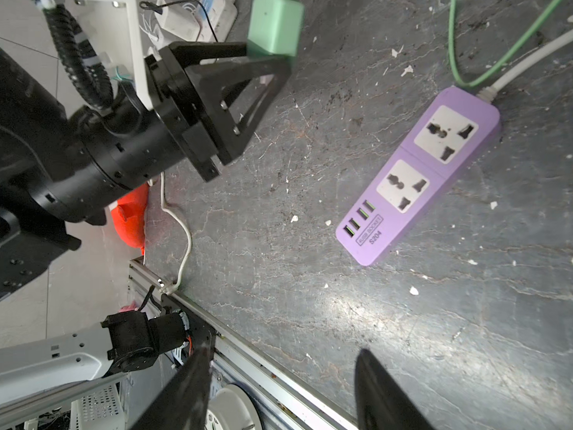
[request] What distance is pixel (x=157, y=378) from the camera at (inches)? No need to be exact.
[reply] 23 in
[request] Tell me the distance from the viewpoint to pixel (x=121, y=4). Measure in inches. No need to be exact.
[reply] 6 in
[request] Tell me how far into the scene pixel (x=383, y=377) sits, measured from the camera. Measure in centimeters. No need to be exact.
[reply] 8 cm
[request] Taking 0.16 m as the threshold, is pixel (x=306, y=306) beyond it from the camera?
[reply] yep
